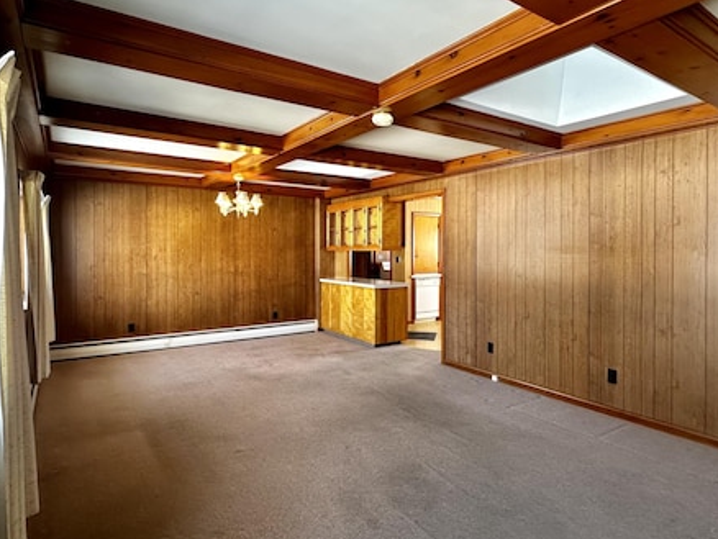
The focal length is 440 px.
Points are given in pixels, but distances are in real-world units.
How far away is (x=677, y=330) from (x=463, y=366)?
2.11 metres

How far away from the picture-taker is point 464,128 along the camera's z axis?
10.8 ft

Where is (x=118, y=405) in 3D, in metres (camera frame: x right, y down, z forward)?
(-2.05, 1.16, 3.70)

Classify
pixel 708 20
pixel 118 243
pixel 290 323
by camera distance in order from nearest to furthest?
1. pixel 708 20
2. pixel 118 243
3. pixel 290 323

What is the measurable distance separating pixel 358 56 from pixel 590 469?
274 centimetres

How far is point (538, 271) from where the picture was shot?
423 centimetres

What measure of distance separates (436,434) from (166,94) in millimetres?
2973

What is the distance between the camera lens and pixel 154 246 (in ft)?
19.7

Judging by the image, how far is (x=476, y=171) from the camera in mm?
4814

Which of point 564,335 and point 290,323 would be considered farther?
point 290,323

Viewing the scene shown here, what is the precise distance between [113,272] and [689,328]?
611 centimetres

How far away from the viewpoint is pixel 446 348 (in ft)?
17.0

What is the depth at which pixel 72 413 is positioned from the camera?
11.4 feet

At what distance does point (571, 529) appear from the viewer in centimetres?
211

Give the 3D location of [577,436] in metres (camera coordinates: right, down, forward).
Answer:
(1.55, 1.19, 3.19)

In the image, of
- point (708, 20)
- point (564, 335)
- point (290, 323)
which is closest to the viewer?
point (708, 20)

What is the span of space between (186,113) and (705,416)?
431 cm

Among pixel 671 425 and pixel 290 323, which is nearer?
pixel 671 425

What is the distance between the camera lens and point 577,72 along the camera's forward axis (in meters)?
3.10

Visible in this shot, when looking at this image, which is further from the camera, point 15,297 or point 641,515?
point 641,515

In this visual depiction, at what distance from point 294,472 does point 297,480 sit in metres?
0.10

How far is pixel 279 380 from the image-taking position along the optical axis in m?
4.43

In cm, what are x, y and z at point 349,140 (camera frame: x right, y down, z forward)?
(-9, -110, 379)
